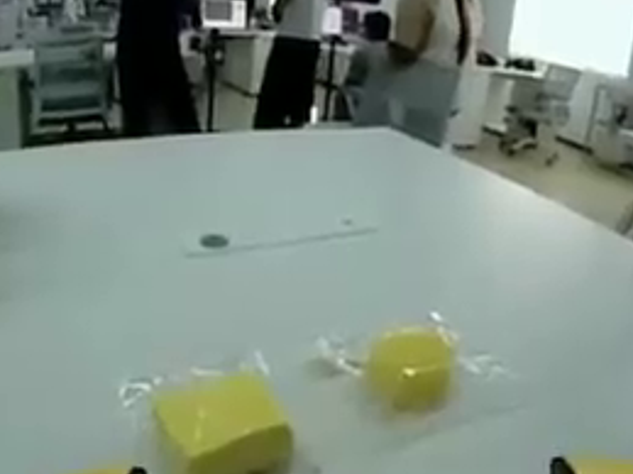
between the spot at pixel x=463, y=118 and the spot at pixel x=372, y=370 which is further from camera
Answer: The spot at pixel x=463, y=118.
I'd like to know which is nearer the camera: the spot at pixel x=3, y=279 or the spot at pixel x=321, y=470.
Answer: The spot at pixel x=321, y=470.
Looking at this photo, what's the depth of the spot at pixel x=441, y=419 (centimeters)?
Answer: 42.7cm.
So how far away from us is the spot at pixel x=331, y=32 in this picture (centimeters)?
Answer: 382.7cm.
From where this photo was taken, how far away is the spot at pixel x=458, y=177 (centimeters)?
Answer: 108.5cm.
